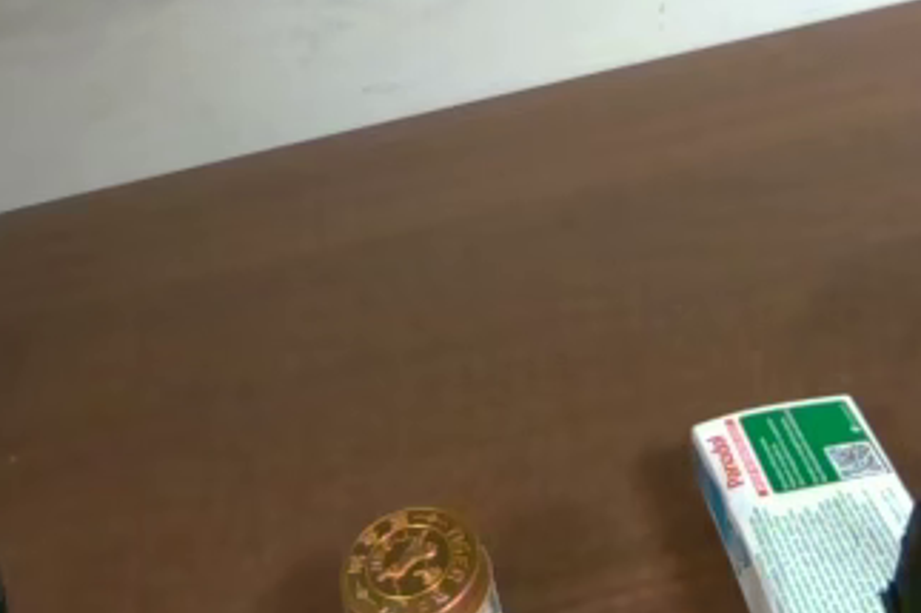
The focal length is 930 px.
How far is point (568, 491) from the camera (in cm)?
32.2
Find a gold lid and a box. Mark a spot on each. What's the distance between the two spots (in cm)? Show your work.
Gold lid: at (417, 565), depth ≈ 24.0 cm
Box: at (811, 506), depth ≈ 25.8 cm
Gap in the image plane ≈ 11.0 cm
Depth gap = 25.8 - 24.0 = 1.8 cm
Distance = √(gap in the image plane² + depth gap²) = √(11.0² + 1.8²) = 11.1 cm
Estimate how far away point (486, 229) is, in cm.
48.6
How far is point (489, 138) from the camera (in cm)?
58.3
